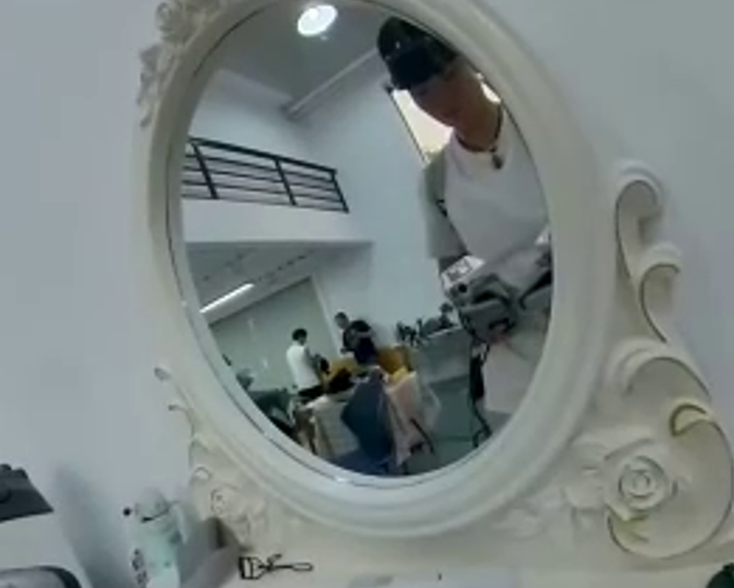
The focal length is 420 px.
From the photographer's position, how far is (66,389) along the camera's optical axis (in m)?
0.748

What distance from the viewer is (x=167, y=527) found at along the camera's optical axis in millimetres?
576

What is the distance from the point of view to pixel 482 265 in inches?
17.80

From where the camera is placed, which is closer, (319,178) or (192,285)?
(319,178)

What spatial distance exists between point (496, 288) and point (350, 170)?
19.8 centimetres

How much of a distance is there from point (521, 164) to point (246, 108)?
321 millimetres

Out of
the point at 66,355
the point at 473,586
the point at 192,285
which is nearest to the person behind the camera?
the point at 473,586

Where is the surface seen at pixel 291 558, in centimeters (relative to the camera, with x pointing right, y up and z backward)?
(-8.0, -36.0, -51.6)

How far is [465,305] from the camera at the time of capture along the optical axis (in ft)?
1.514

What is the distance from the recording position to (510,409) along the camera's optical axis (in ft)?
1.440

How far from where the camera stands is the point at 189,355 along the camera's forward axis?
57.4 cm

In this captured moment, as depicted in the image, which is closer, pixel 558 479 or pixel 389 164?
pixel 558 479

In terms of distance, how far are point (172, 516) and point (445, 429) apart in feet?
1.553

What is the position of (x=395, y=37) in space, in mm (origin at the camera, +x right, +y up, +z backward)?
(43, 252, -433)

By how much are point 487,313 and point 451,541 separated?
0.770 feet

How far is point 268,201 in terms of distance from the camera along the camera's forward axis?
54.1 cm

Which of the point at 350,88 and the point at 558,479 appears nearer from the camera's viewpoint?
the point at 558,479

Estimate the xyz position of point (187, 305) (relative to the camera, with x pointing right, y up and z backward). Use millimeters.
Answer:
(-255, -10, -586)

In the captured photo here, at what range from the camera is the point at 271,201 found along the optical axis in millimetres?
539

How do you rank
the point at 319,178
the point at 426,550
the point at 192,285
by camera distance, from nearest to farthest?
the point at 426,550, the point at 319,178, the point at 192,285

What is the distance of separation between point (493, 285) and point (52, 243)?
0.780 m

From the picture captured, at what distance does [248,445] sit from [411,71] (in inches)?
18.49

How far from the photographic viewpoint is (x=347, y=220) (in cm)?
50.9
